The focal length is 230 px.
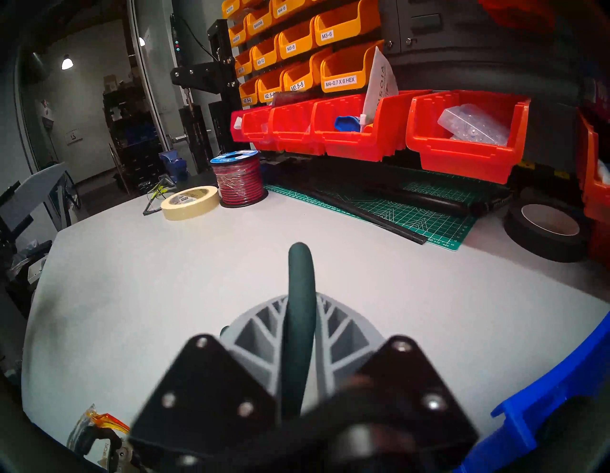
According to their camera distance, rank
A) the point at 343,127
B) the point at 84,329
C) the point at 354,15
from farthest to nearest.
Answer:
the point at 354,15 → the point at 343,127 → the point at 84,329

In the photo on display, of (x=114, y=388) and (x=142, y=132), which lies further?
(x=142, y=132)

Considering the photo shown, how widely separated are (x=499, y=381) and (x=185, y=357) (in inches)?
7.21

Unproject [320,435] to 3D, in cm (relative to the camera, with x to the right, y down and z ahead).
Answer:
(0.4, 4.2, 4.3)

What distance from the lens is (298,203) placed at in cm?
40.6

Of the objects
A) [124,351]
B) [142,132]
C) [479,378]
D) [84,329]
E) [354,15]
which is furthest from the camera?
[142,132]

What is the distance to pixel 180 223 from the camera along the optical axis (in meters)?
0.405

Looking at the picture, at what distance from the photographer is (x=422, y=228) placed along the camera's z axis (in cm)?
28.5

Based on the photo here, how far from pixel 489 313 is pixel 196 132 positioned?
2.321 feet

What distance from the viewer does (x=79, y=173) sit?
351.8 cm

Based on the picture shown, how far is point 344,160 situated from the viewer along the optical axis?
1.931 ft

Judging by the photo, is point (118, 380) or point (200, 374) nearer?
point (200, 374)

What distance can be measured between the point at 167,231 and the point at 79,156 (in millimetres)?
5029

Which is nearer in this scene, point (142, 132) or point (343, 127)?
point (343, 127)

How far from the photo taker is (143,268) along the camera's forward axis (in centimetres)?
29.4

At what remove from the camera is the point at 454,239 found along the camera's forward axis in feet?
0.838

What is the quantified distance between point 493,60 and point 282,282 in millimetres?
399

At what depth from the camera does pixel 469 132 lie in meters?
0.202

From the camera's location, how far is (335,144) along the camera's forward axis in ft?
0.963

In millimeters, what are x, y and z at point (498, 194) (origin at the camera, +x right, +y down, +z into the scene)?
(305, -61, 316)

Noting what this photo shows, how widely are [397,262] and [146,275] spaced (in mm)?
302

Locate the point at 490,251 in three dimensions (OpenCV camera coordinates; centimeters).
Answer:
(20.6, 1.9, 22.8)
